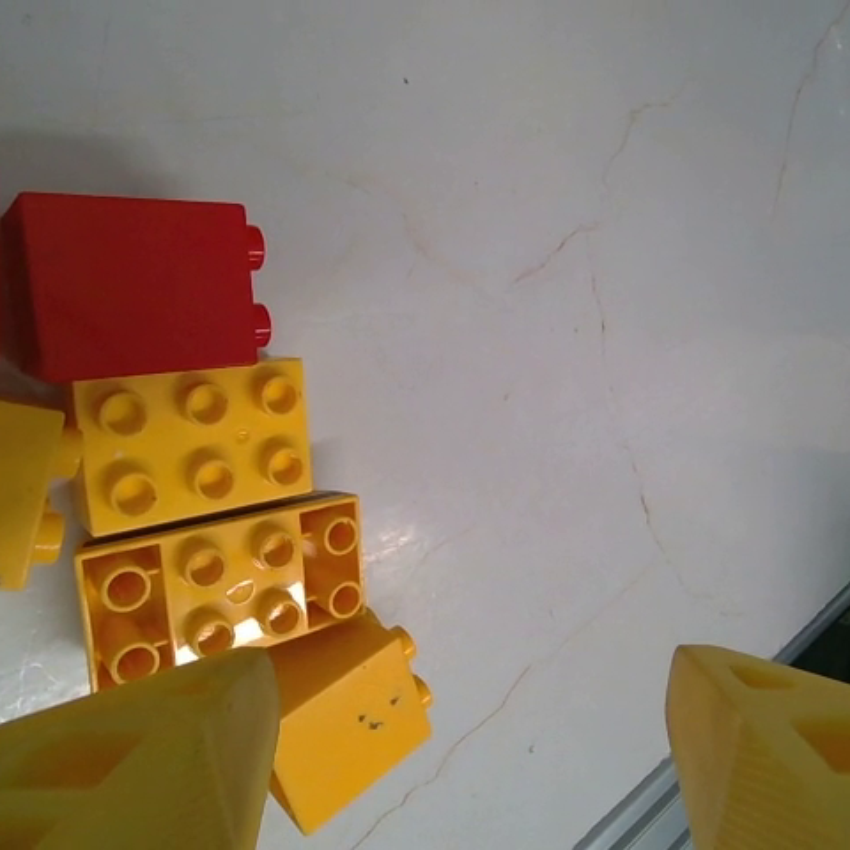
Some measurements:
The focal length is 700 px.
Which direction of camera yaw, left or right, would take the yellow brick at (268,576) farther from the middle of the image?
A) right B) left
A)
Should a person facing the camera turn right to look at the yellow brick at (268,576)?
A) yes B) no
A)
